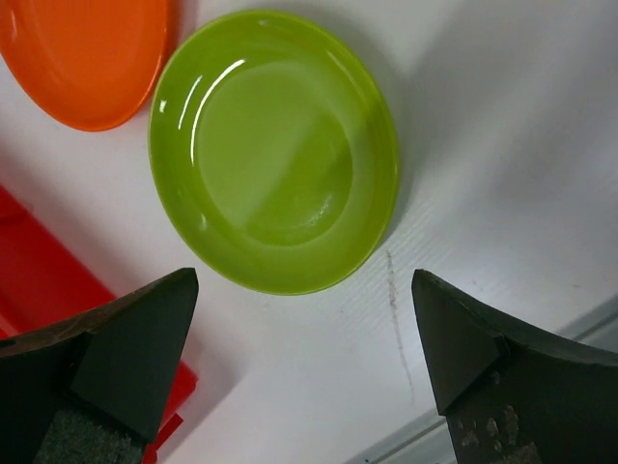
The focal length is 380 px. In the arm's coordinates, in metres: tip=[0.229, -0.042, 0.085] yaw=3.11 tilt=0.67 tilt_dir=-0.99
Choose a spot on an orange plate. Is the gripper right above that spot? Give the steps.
Orange plate: pixel (87, 58)
Going straight down, the gripper lands at: (355, 230)
Gap right in the image ≈ -0.183 m
Gap up in the image ≈ 0.090 m
Image right, in the arm's axes = (cos(yaw), sin(yaw)) = (cos(3.11), sin(3.11)) = (-1.000, 0.032)
Image up, in the arm's axes = (-sin(yaw), cos(yaw)) = (-0.032, -1.000)
Move = gap right × image right + gap up × image up = -0.183 × (-1.000, 0.032) + 0.090 × (-0.032, -1.000) = (0.180, -0.096) m
New position = tip + move = (0.229, -0.042) + (0.180, -0.096) = (0.409, -0.138) m
Length of the move = √(0.180² + (-0.096)²) = 0.204 m
Lined up (within 0.02 m)? 0.204 ≥ 0.02, so no
